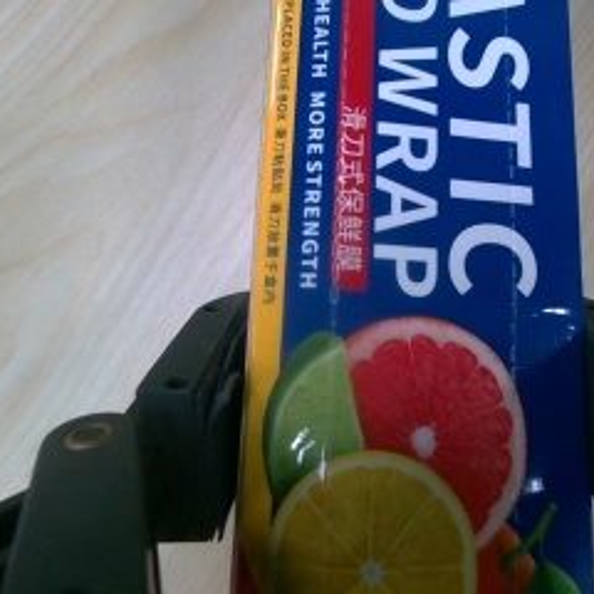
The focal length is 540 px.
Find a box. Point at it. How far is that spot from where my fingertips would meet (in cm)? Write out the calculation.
Where the fingertips would meet: at (392, 332), depth ≈ 11.4 cm
Box: at (417, 488), depth ≈ 7.1 cm
Ahead = object depth - fingertip depth = 7.1 - 11.4 = -4.3 cm
Right of the fingertips ≈ 0.0 cm
Down from the fingertips ≈ 1.8 cm
Distance = √(ahead² + right² + down²) = √((-4.3)² + 0.0² + 1.8²) = 4.7 cm
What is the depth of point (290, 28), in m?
0.081
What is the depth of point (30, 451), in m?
0.117
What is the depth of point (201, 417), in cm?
6.9
